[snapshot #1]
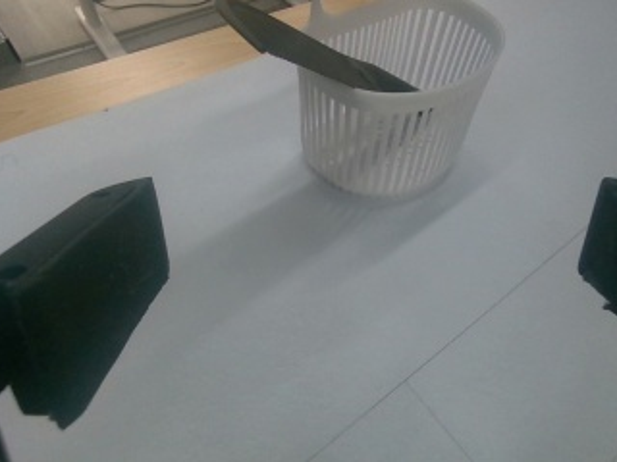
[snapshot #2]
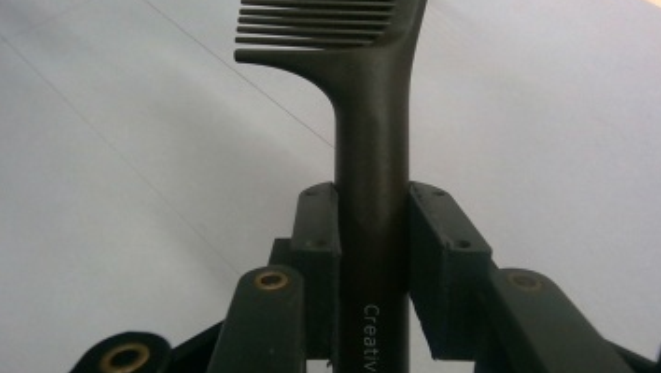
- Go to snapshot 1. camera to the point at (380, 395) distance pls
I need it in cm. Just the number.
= 21.4
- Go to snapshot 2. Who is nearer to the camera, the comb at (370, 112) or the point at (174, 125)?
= comb at (370, 112)
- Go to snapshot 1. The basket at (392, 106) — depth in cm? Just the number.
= 21.7
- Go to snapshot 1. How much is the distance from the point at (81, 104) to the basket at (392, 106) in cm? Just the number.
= 29.6
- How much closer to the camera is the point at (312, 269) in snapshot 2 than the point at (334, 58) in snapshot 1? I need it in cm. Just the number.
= 15.8
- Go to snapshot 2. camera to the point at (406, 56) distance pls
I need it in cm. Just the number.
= 8.6
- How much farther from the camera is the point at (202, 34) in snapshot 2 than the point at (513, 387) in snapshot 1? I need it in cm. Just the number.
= 7.8
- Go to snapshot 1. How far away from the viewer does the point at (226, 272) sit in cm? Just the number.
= 25.8
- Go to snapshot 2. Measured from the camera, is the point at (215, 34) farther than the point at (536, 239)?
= Yes.
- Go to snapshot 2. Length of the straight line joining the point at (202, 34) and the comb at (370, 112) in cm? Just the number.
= 25.0
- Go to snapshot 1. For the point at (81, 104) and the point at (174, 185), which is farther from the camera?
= point at (81, 104)
